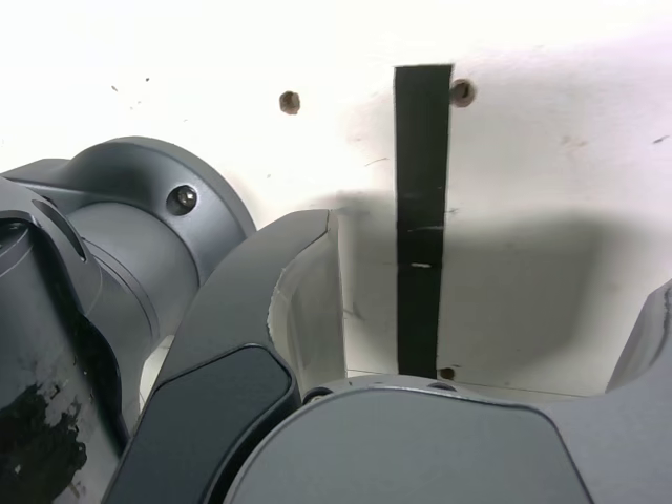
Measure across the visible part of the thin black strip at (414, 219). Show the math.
True span ~ 1.9 cm
Edges: (397, 219), (443, 221)
Span in pixels = sqrt((443 - 397)**2 + (221 - 219)**2) = 46 px
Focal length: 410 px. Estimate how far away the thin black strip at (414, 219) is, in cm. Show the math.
Distance = focal length * true span / span in pixels = 410 * 1.9 / 46 = 16.9 cm
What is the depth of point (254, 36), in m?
0.15
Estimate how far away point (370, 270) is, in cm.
18.8
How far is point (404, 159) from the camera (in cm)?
16.0
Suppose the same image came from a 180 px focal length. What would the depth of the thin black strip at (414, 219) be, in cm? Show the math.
Distance = focal length * true span / span in pixels = 180 * 1.9 / 46 = 7.4 cm
